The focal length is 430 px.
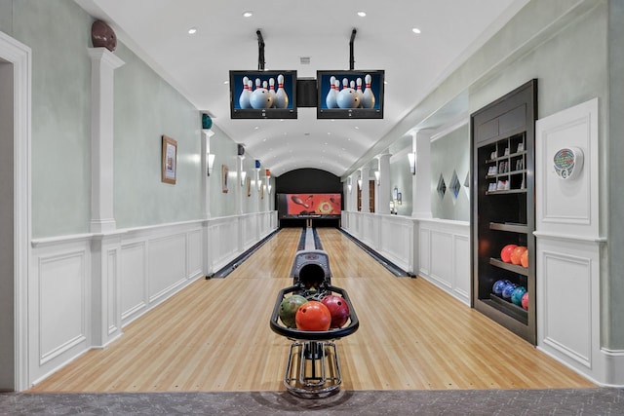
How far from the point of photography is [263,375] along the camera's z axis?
343 cm

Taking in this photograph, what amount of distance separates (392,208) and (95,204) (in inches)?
644

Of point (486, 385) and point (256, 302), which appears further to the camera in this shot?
point (256, 302)

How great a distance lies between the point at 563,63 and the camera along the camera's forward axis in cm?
359

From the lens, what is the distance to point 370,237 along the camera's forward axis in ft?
46.6

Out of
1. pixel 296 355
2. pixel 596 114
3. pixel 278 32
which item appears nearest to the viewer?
pixel 596 114

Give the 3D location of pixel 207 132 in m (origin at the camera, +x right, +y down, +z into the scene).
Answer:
(-1.93, -1.39, 8.00)

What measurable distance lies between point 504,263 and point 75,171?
4.45m

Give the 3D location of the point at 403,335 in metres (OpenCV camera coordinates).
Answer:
(0.94, 1.32, 4.49)

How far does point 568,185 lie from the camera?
3.49 m

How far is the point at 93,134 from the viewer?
4.03 metres

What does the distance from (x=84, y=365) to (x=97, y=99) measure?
2.37m

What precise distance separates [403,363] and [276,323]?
142 centimetres

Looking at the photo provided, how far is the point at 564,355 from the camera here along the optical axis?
3.59m

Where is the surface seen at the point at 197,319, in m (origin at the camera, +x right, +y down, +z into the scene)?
(-1.36, 1.32, 5.13)

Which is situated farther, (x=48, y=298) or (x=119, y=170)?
(x=119, y=170)

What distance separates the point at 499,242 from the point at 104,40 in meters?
4.82

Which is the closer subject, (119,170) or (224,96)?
(119,170)

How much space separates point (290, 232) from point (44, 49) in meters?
18.5

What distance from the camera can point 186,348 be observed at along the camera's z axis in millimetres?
4086

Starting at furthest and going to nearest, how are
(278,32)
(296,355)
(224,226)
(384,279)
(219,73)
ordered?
1. (224,226)
2. (384,279)
3. (219,73)
4. (278,32)
5. (296,355)

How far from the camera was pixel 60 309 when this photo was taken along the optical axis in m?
3.57

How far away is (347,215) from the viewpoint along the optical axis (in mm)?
21578
